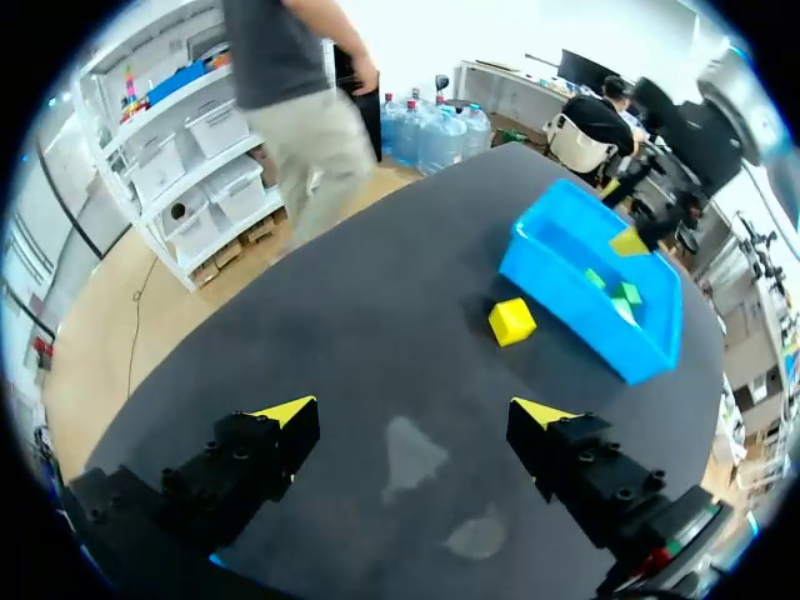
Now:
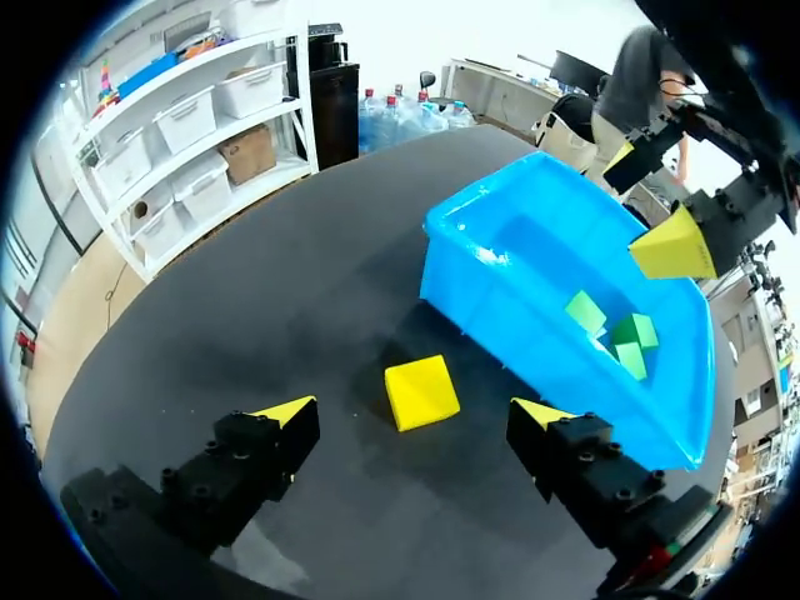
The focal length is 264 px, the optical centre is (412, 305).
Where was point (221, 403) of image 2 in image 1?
[382, 341]
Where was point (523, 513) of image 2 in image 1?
[570, 396]
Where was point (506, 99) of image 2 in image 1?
[516, 97]
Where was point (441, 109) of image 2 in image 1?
[458, 111]
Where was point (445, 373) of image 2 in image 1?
[525, 306]
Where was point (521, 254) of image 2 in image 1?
[555, 246]
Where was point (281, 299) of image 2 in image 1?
[414, 273]
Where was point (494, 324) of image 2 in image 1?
[545, 283]
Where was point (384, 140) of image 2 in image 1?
[407, 142]
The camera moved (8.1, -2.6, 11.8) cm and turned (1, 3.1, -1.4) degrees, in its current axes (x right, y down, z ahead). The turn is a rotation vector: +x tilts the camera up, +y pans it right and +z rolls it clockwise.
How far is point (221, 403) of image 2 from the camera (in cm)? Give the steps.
Same point in image 1: (382, 341)
Lens distortion: too large to triangulate
Estimated depth ≈ 12.9 cm
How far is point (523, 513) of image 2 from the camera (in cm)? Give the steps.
Same point in image 1: (570, 396)
Lens distortion: too large to triangulate
Estimated depth ≈ 11.3 cm
